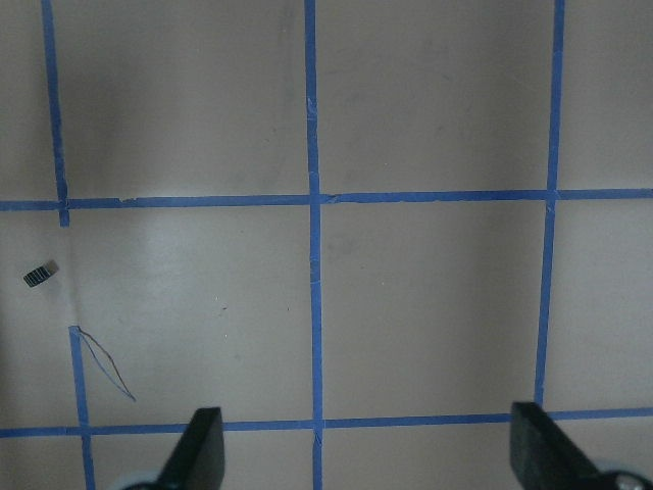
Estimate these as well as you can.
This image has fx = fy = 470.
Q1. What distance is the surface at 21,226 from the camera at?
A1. About 0.466 m

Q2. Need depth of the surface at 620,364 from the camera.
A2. About 0.513 m

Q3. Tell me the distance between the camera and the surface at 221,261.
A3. About 0.479 m

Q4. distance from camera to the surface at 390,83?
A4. About 0.458 m

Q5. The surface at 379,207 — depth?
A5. About 0.477 m

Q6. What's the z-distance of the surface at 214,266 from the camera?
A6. About 0.480 m

